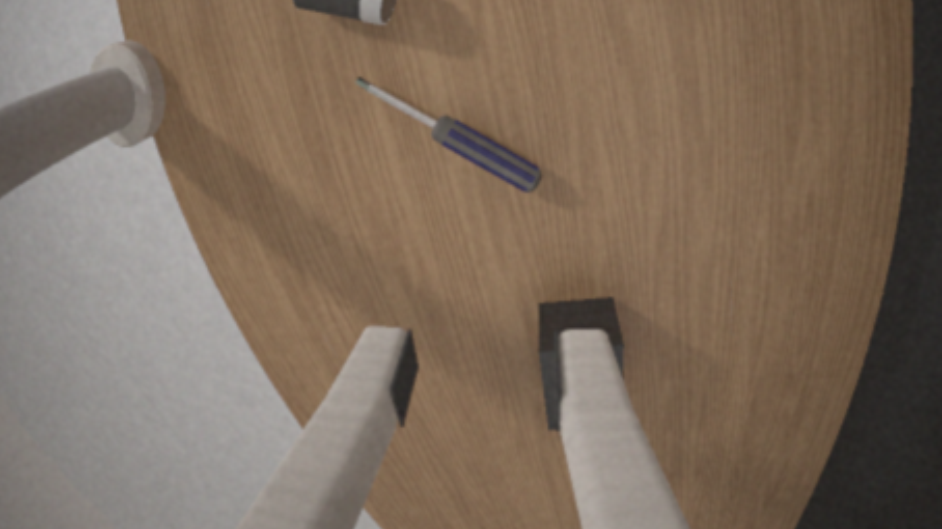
How far ahead, along the approach direction, is the screwdriver at [469, 144] from the gripper fingers? [millimeters]
Answer:
220 millimetres more.
Does the ray from the fingers go within 20 millimetres of the screwdriver at [469, 144]?
Answer:
No
Along the approach direction, how far is the spot at [721, 152] past the fingertips? [millimeters]
Answer:
Roughly 239 millimetres ahead of the tips.
Lateral offset, tool tip to the spot at [810, 127]? [millimeters]
Answer:
For the spot at [810, 127]: 216 millimetres to the right.
find the forward offset of the spot at [810, 127] from the fingertips along the approach axis
[millimeters]
Answer:
Approximately 238 millimetres.
The gripper needs to line up with the spot at [721, 152]; what side-to-side move does that take? [millimeters]
Answer:
It's 143 millimetres to the right.
